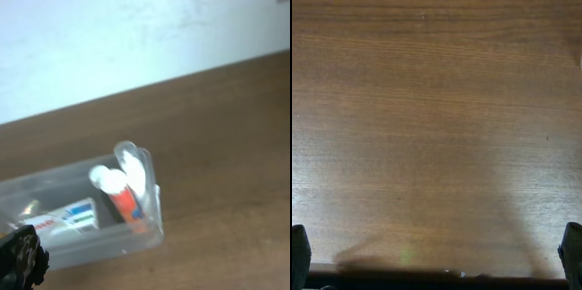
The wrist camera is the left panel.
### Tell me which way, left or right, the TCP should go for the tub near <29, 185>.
Left

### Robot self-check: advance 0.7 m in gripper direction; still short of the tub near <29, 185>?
No

